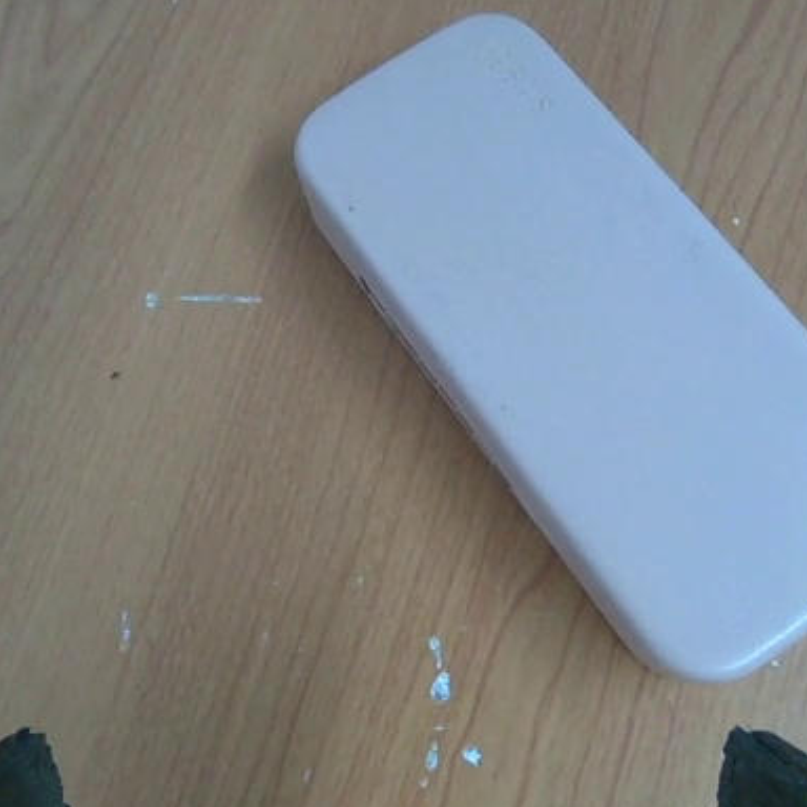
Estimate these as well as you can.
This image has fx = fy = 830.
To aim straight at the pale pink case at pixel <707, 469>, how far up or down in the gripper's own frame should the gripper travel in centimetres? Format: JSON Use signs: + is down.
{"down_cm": -0.4}

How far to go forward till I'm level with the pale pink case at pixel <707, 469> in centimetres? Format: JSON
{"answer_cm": 8.2}

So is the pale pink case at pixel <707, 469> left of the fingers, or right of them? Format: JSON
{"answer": "right"}

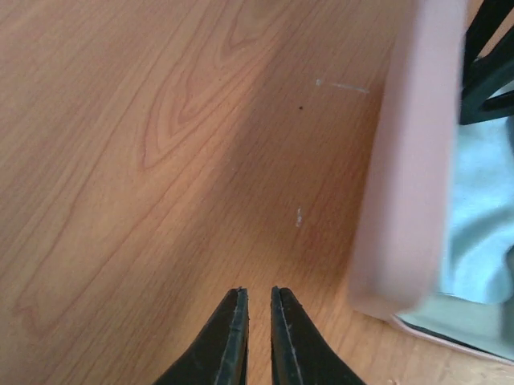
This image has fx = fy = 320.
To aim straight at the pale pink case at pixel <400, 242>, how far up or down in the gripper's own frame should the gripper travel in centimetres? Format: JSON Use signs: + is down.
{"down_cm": -2.9}

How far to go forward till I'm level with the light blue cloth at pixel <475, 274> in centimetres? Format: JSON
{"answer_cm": 4.2}

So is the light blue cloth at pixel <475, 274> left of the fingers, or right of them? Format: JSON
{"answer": "right"}

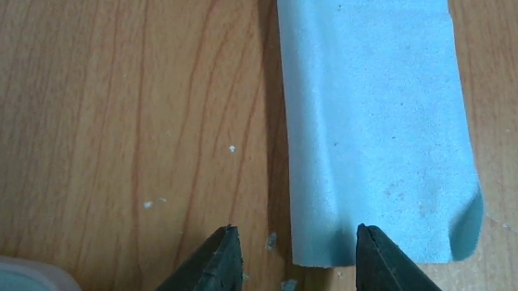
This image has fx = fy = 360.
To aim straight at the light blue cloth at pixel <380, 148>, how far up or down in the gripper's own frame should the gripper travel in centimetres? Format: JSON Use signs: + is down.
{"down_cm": -1.5}

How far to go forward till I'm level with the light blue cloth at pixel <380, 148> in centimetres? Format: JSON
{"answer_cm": 2.8}

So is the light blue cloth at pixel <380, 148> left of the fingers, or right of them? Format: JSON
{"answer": "right"}

